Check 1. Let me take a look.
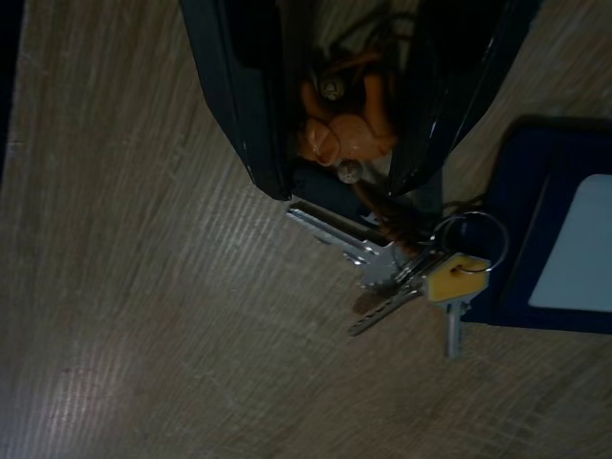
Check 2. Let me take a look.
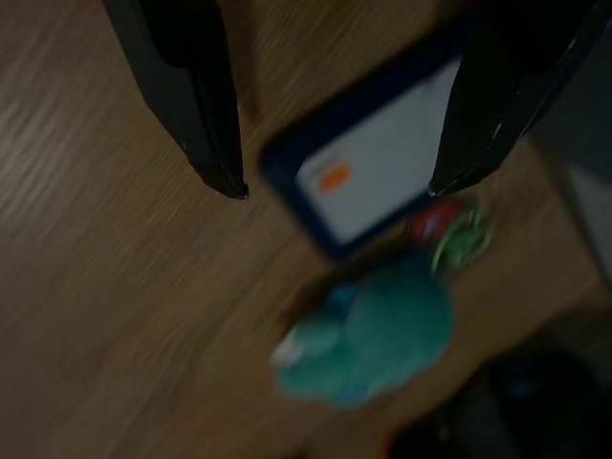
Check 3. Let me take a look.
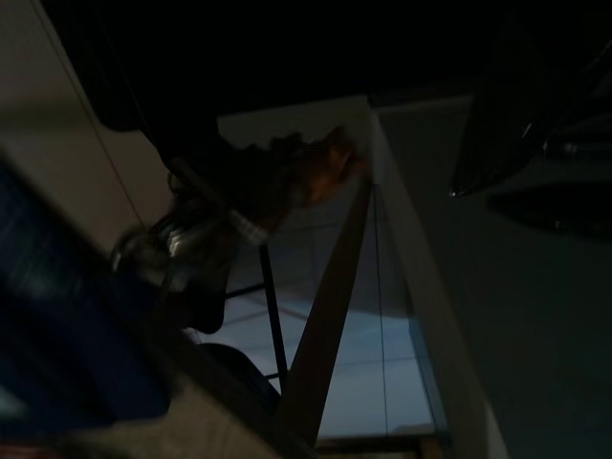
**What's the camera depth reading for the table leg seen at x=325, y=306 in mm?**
approx. 546 mm

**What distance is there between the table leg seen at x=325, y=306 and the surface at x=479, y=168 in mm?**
approx. 470 mm

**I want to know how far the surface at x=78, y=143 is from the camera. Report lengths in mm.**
approx. 847 mm

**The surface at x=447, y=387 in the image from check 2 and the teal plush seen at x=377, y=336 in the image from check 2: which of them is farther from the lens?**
the surface at x=447, y=387 in the image from check 2

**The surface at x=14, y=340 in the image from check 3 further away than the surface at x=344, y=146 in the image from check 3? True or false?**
true

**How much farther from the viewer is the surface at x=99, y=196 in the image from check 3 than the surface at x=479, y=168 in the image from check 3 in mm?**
approx. 836 mm

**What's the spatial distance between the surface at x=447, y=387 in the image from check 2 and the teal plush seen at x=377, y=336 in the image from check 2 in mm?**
approx. 236 mm

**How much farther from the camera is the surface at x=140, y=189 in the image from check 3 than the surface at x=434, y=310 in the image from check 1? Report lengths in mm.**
772 mm

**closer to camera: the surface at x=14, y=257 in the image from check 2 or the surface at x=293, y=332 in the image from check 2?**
the surface at x=14, y=257 in the image from check 2

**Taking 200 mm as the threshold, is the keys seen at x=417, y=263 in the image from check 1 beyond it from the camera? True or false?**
false

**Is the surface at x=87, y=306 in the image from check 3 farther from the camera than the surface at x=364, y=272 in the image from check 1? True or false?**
false

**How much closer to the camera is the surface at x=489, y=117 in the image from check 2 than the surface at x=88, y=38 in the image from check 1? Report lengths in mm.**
20 mm

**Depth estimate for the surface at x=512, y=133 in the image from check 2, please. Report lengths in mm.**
approx. 77 mm

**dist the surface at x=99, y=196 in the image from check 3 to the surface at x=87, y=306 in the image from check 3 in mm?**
approx. 961 mm

